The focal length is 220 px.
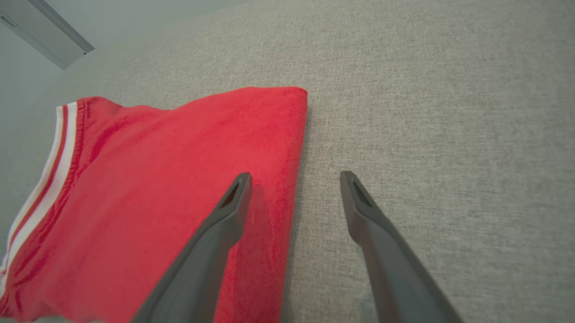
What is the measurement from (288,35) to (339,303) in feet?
0.737

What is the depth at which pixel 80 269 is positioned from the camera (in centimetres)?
13.1

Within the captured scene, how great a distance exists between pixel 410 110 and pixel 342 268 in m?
0.103

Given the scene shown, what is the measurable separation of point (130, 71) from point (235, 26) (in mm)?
152

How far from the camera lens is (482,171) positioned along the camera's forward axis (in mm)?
111

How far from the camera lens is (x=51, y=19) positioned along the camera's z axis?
28.61 inches

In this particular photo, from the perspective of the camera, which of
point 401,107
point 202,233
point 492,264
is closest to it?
point 202,233

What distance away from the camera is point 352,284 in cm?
10.6

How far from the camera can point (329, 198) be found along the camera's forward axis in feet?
0.416

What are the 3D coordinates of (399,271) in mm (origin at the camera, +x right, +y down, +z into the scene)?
(31, 31, 61)

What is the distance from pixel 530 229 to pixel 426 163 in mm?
52

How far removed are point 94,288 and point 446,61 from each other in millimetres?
264

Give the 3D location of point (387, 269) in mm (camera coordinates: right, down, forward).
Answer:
(29, 31, 63)

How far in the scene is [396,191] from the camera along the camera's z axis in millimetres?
118

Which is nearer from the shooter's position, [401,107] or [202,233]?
[202,233]

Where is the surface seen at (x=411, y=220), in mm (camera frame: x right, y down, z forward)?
(63, 30, 110)

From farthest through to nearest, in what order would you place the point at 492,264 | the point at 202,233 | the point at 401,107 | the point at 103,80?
the point at 103,80 → the point at 401,107 → the point at 492,264 → the point at 202,233

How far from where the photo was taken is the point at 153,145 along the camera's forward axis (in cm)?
16.2

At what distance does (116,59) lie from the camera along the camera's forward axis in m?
0.327

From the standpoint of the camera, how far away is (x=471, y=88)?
0.438ft

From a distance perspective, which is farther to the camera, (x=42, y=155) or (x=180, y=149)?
(x=42, y=155)

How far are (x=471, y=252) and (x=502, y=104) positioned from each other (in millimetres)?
88

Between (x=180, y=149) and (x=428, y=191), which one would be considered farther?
(x=180, y=149)
